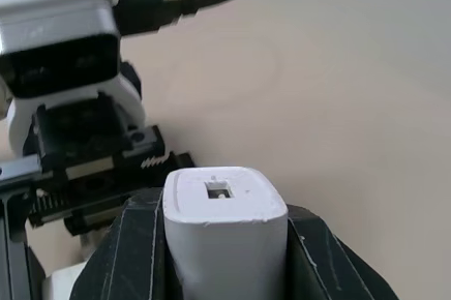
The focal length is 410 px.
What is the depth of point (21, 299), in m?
0.135
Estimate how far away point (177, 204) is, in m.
0.074
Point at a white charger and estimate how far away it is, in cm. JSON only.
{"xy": [222, 249], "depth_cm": 6.8}
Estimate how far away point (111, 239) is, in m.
0.072
